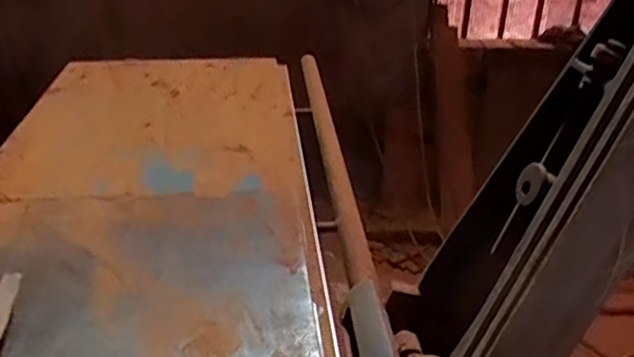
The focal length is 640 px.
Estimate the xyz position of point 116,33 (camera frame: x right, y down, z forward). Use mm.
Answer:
(-700, -507, 2236)

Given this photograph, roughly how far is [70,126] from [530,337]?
2.938ft

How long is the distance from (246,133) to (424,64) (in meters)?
1.230

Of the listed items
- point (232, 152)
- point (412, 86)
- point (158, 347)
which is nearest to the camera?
point (158, 347)

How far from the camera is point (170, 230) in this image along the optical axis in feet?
2.919

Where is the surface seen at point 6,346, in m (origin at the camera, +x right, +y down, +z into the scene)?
(-0.330, 0.178, 0.681)

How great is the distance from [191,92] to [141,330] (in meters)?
0.726

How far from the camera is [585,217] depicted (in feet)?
1.759

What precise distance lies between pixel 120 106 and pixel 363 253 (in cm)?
65.7

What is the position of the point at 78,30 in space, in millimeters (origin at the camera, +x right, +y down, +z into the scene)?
(-820, -507, 2201)

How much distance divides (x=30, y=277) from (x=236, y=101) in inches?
24.25

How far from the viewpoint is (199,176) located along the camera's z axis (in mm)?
1043

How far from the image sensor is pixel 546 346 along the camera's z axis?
645 mm

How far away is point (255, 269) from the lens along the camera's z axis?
0.822 meters

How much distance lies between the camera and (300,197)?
973mm

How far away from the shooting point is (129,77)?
1.440 m

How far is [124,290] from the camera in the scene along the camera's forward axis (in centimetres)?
77.3

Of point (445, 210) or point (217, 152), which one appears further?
point (445, 210)

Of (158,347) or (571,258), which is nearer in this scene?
(571,258)

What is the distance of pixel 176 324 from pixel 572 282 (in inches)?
16.66

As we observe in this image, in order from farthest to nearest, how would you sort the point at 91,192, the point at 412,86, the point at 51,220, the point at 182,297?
the point at 412,86 > the point at 91,192 > the point at 51,220 > the point at 182,297

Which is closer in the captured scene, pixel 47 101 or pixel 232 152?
pixel 232 152

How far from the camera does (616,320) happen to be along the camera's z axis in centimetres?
204.3
